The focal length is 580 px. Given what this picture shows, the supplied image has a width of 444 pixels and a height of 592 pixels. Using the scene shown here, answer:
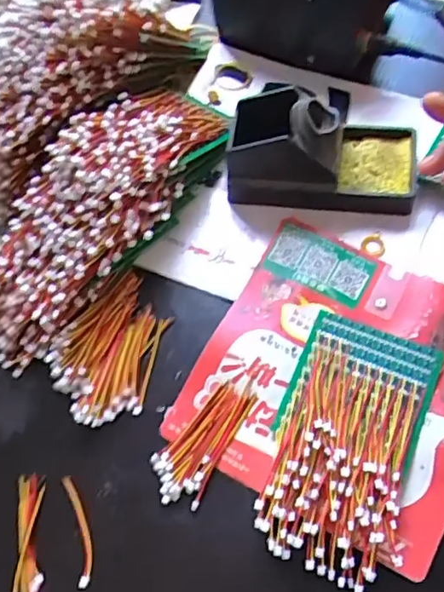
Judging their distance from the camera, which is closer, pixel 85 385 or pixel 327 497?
pixel 327 497

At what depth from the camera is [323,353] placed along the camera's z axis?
0.418m

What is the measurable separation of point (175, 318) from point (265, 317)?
72 millimetres

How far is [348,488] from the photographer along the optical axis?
36.4cm

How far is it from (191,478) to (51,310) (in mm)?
158

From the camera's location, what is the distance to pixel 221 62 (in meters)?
0.555

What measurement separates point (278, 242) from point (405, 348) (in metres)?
0.129

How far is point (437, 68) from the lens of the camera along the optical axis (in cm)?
52.2

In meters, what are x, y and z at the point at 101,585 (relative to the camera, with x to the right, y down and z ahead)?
(-0.101, 0.243, 0.479)

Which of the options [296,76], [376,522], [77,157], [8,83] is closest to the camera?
[376,522]

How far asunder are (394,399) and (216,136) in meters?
0.263

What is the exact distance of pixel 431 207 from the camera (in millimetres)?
455

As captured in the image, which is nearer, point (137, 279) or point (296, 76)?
point (137, 279)

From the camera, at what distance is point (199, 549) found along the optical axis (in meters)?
0.510

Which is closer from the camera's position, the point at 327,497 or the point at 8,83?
the point at 327,497

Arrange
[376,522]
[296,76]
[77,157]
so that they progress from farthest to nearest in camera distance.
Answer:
[296,76], [77,157], [376,522]

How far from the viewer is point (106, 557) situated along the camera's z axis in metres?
0.489

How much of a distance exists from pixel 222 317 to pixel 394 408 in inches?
5.77

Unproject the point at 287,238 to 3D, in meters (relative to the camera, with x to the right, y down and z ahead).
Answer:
(0.053, -0.046, 0.460)

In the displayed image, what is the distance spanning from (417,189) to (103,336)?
271 millimetres

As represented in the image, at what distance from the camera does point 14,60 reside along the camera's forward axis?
18.42 inches

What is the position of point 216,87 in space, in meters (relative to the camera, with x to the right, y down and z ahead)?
(-0.005, -0.196, 0.546)

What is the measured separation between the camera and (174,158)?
451 mm
